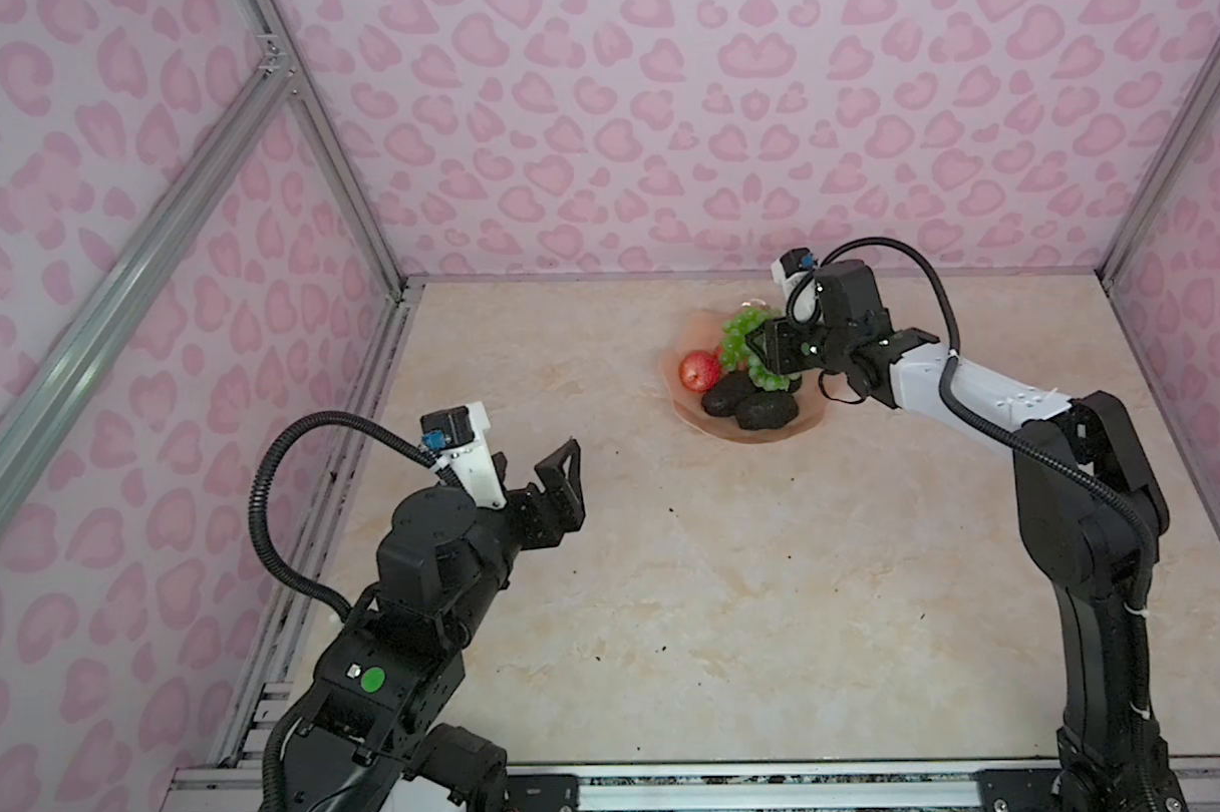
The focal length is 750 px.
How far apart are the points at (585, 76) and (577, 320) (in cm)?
37.6
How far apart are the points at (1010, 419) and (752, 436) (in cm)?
45.0
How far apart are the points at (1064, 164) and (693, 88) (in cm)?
56.0
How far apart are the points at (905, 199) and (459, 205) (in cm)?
69.2
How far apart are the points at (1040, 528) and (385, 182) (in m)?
1.000
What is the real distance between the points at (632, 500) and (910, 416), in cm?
40.6
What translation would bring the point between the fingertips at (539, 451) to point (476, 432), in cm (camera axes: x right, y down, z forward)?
-2.7, -3.2, -10.7
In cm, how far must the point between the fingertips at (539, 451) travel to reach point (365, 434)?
20.1
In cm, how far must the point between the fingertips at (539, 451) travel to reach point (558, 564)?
26.1
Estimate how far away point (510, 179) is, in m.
1.129
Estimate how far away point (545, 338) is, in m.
1.159
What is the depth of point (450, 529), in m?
0.516
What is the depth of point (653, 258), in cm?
124.0
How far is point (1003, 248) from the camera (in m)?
1.231
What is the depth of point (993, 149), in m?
1.093
